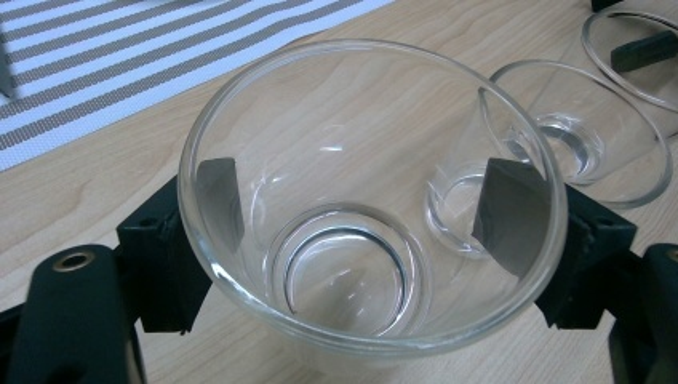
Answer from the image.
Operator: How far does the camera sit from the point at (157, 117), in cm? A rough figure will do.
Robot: Somewhere near 22 cm.
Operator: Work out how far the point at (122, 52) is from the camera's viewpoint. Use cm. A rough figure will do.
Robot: I'd estimate 24 cm.
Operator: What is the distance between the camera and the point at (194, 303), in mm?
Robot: The depth is 81 mm.
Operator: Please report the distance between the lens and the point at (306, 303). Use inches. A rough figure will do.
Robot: Depth: 6 in.
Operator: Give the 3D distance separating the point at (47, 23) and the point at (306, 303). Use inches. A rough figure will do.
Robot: Estimated: 11 in.
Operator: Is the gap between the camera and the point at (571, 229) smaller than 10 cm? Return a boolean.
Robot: true
